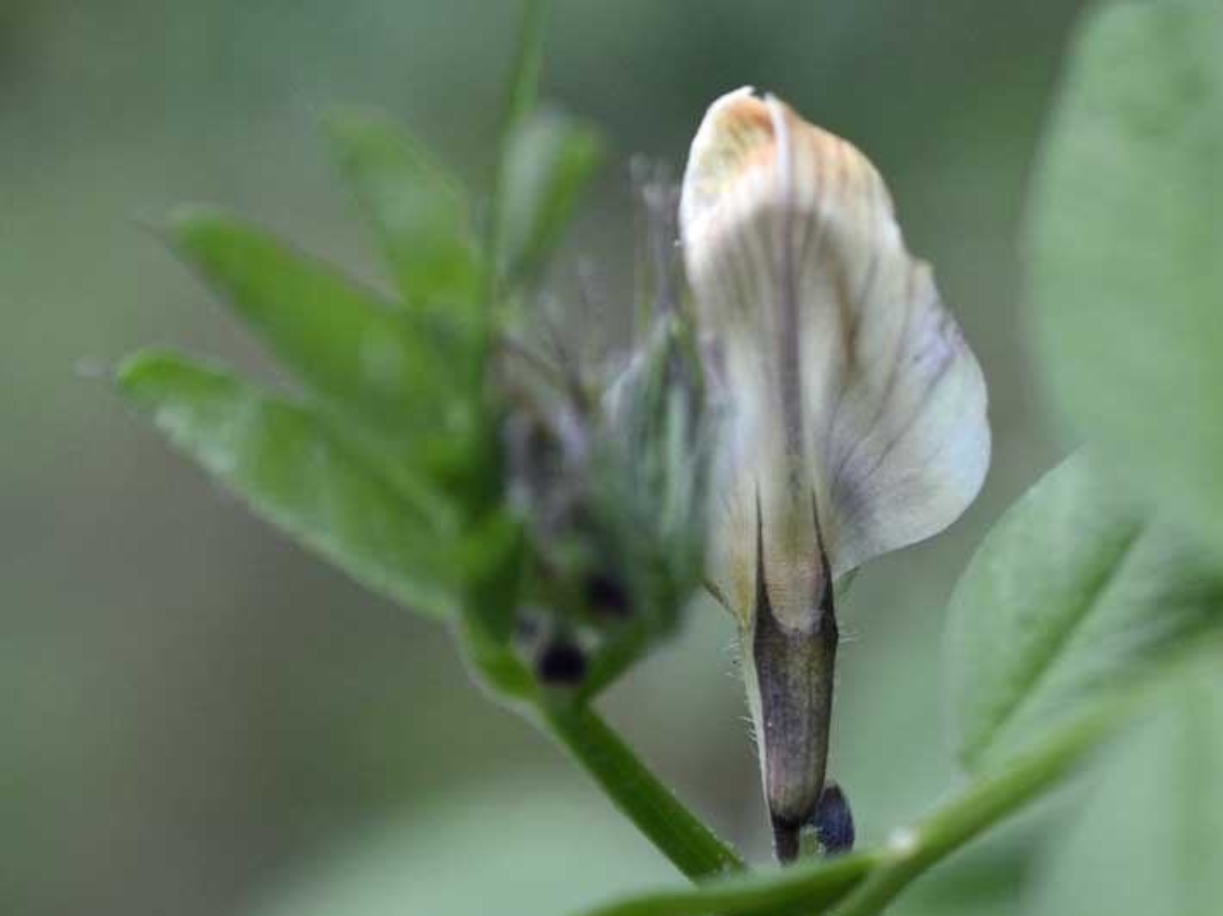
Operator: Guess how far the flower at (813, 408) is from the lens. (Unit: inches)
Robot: Around 4.2 in
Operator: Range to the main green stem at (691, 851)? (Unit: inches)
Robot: Around 4.0 in
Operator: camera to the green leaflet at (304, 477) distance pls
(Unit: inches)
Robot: Around 3.8 in
